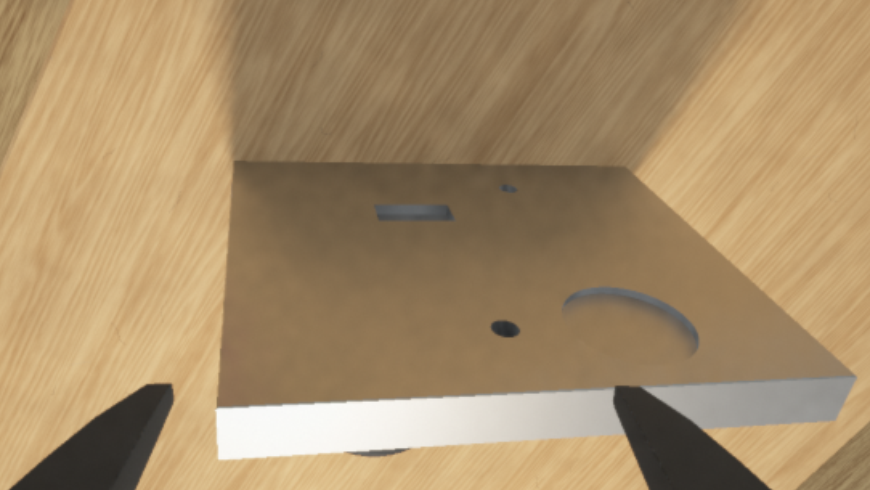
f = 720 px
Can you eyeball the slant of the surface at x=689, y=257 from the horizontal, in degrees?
90°
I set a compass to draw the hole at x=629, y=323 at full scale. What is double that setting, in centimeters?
5 centimeters
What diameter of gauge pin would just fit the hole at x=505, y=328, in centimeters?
1 centimeter
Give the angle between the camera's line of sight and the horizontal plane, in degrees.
58°
